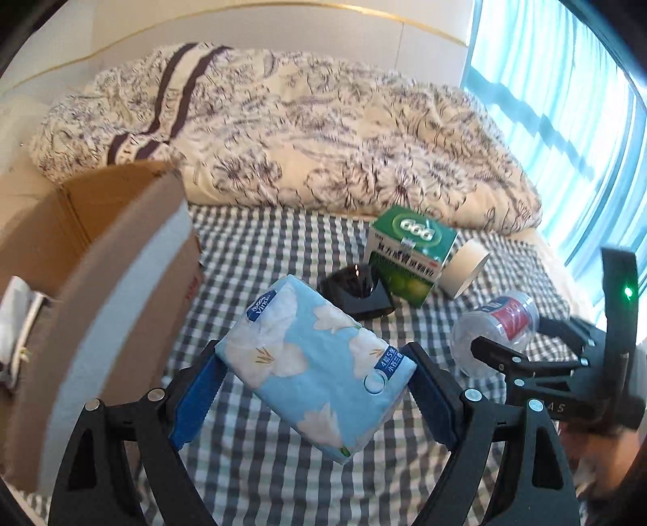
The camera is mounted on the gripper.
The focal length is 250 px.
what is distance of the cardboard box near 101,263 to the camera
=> About 10.5cm from the camera.
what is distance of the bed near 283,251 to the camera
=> About 32.8cm from the camera.
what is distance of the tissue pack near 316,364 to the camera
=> About 9.1cm from the camera.
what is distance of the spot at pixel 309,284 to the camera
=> About 29.8cm from the camera.
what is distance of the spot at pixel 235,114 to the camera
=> About 48.2cm from the camera.
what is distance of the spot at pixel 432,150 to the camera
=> About 43.6cm from the camera.
